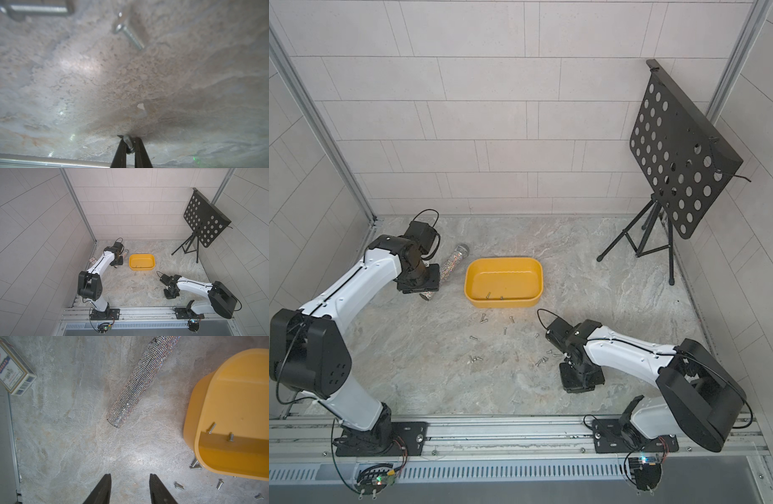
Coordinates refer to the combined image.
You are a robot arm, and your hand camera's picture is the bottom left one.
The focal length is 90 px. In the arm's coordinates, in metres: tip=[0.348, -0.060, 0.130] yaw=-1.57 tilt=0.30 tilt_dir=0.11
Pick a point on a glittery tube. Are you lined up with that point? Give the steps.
Glittery tube: at (139, 384)
Going straight down, the gripper lands at: (132, 437)
Offset right in the image ≈ 0.012 m
Offset up in the image ≈ 0.100 m
Image right, in the arm's axes = (cos(yaw), sin(yaw)) = (cos(-1.57), sin(-1.57)) = (0.001, -1.000)
Image up, in the arm's axes = (-sin(yaw), cos(yaw)) = (1.000, 0.001)
Move = offset right × image right + offset up × image up = 0.012 × (0.001, -1.000) + 0.100 × (1.000, 0.001) = (0.100, -0.012) m
Goal = tip + move = (0.348, -0.060) + (0.100, -0.012) = (0.448, -0.072) m
Length of the move = √(0.100² + (-0.012)²) = 0.101 m
Lined up (within 0.02 m)? 0.101 ≥ 0.02, so no
